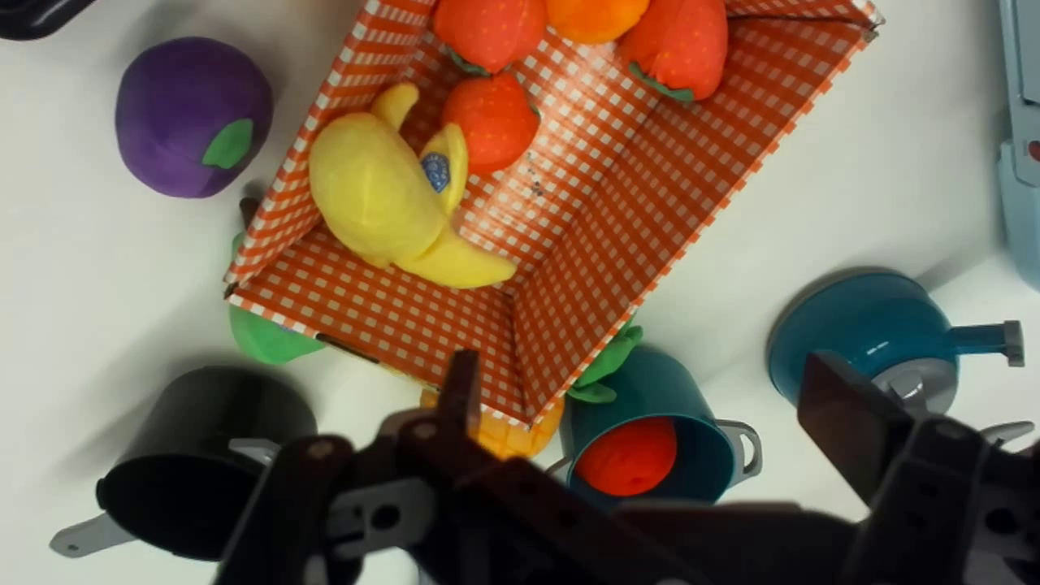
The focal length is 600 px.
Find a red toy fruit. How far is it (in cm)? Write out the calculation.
Location: (626, 461)
Opposite edges: (584, 479), (676, 441)
Size in the image = √((676 - 584)² + (479 - 441)²) = 100 px
True size ≈ 6.9 cm
Distance from the camera = focal length × true size / size in the image = 600 × 6.9 / 100 = 41.4 cm
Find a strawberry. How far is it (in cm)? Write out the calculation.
Location: (492, 29)
Opposite edges: (439, 36), (543, 36)
Size in the image = 543 - 439 = 104 px
True size ≈ 5.0 cm
Distance from the camera = focal length × true size / size in the image = 600 × 5.0 / 104 = 28.8 cm
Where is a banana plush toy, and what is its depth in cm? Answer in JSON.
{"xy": [387, 193], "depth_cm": 25.2}
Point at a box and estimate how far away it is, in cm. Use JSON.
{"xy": [637, 163], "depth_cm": 34.5}
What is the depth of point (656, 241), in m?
0.307
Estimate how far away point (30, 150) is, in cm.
33.4
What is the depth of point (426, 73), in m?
0.330
